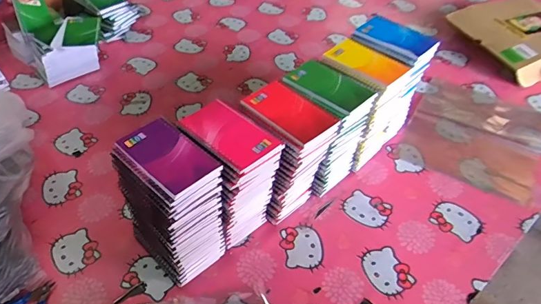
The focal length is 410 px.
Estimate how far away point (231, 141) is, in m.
0.581
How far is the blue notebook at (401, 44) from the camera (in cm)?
75.6
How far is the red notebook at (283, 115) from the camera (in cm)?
62.8
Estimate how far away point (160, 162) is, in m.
0.544
